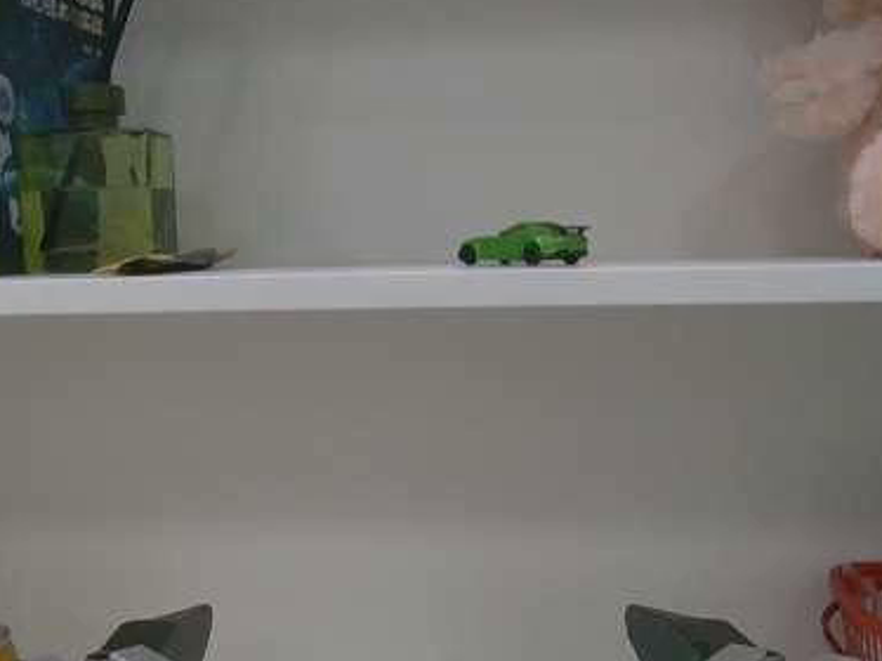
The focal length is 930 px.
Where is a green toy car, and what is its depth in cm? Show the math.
Pixel: (536, 244)
Edges: (465, 244), (588, 244)
Size in pixels = 588 - 465 = 123 px
True size ~ 7.4 cm
Depth = focal length * true size / size in pixels = 930 * 7.4 / 123 = 56.0 cm
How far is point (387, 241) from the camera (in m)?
0.700
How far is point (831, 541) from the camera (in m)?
0.710
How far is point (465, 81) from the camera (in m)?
0.674
